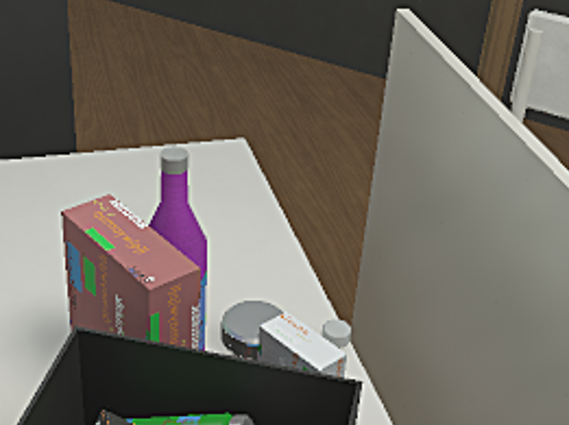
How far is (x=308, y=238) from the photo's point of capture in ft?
9.044

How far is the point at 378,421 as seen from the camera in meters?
1.168

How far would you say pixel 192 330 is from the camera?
41.48 inches

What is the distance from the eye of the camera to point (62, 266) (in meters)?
1.378

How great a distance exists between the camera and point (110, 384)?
1.043 m

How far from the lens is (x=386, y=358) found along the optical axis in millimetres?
1875

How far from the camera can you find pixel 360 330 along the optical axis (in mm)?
2000
